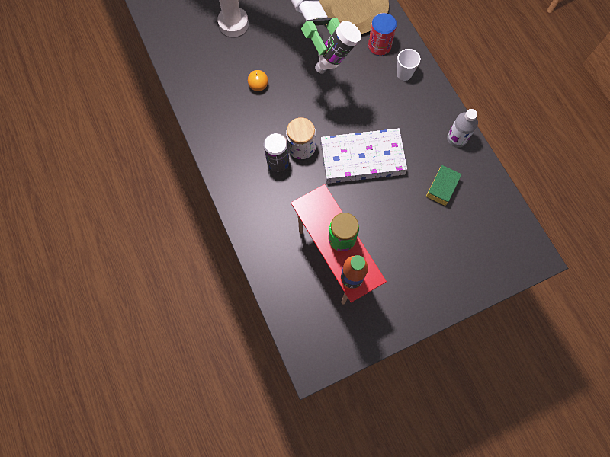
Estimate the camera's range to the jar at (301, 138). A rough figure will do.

1.4 meters, roughly.

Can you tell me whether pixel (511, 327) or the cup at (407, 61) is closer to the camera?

The cup at (407, 61) is closer to the camera.

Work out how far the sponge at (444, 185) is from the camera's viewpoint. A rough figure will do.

Looks like 1.4 meters.

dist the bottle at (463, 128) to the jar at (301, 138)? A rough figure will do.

0.4 meters

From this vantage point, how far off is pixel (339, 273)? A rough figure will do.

I'd estimate 1.2 meters.

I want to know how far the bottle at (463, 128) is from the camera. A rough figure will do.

1.4 meters, roughly.

